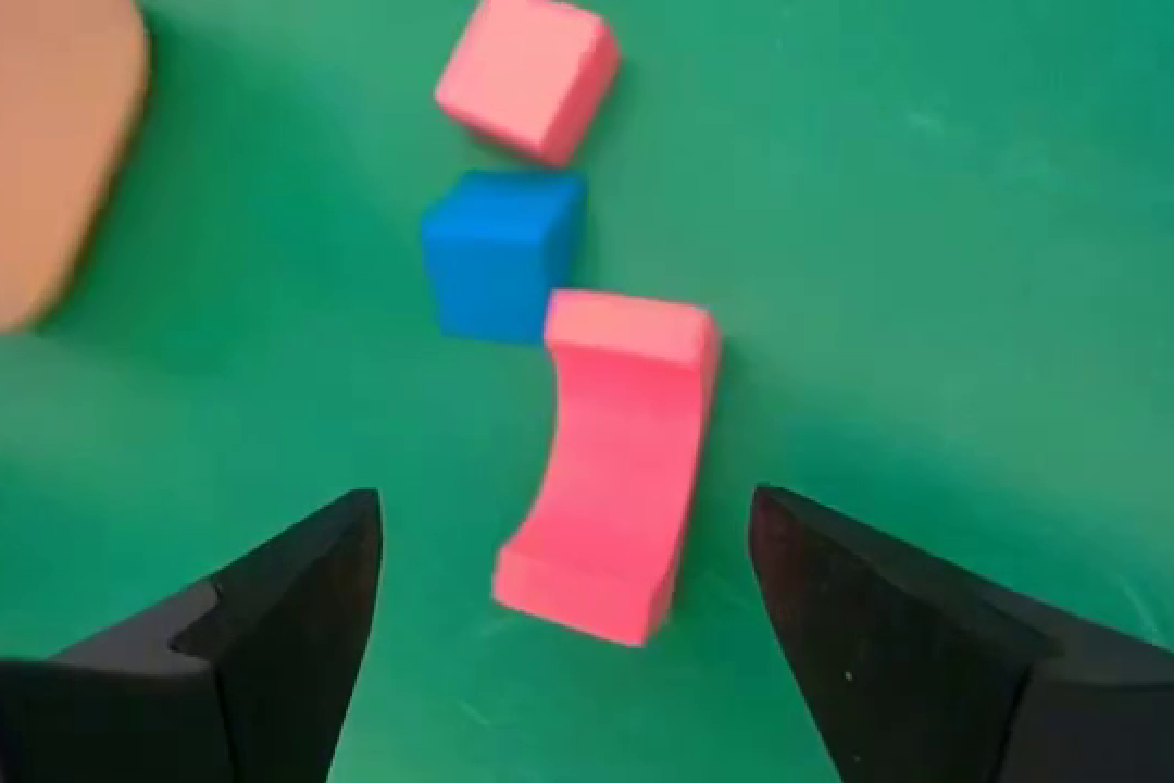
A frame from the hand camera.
width (the blue block at <503, 227>) (cm):
3.4
